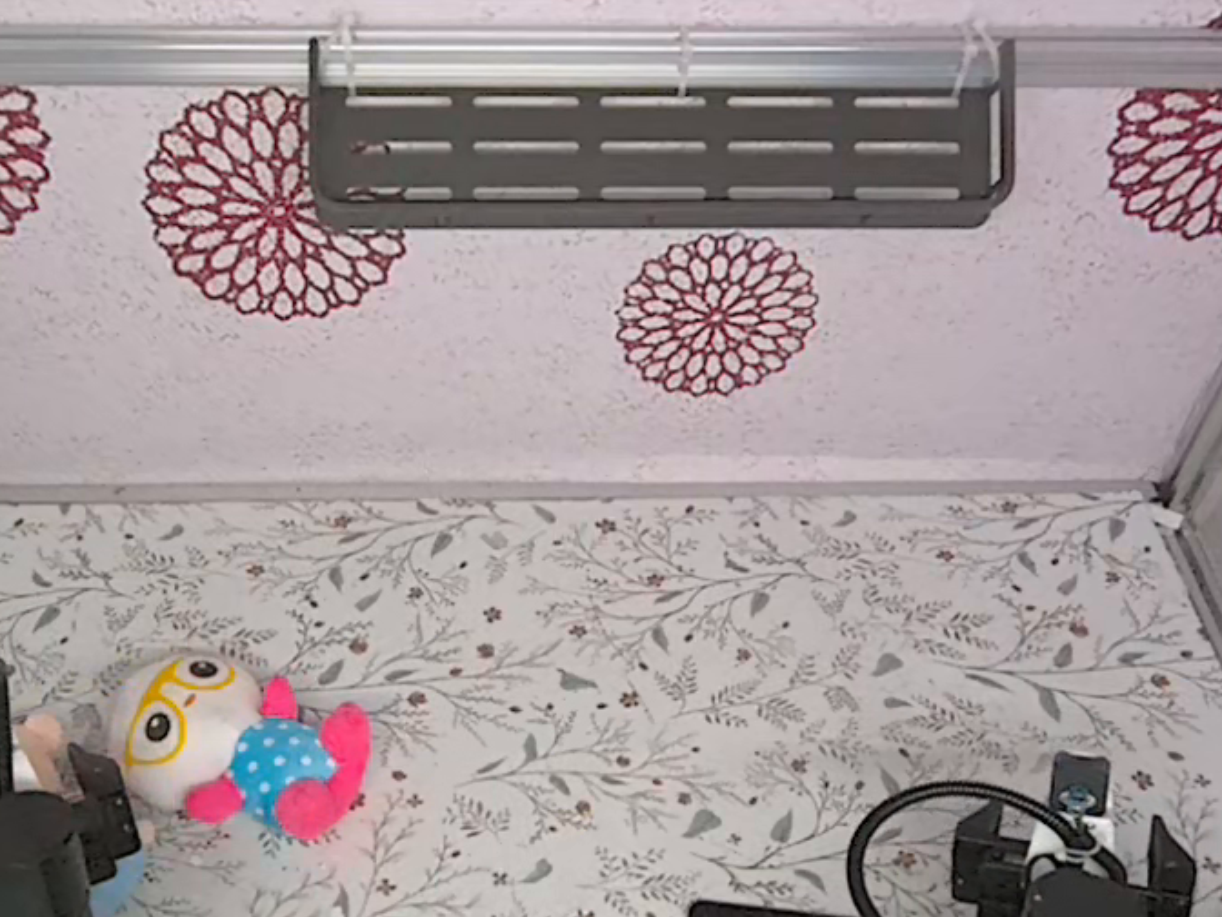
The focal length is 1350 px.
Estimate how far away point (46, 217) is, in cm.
105.5
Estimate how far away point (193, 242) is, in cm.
108.3
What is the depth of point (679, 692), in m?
1.100
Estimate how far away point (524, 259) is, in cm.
110.3
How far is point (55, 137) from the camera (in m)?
1.010
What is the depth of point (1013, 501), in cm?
123.5
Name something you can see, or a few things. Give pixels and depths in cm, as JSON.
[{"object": "yellow head pink plush doll", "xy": [197, 735], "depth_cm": 99.0}, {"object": "beige striped plush doll", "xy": [50, 745], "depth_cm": 99.4}]
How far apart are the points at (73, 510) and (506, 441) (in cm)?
40.0
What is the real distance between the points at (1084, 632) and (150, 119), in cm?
85.5
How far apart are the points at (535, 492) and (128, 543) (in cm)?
37.2
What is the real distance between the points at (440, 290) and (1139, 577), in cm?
65.4
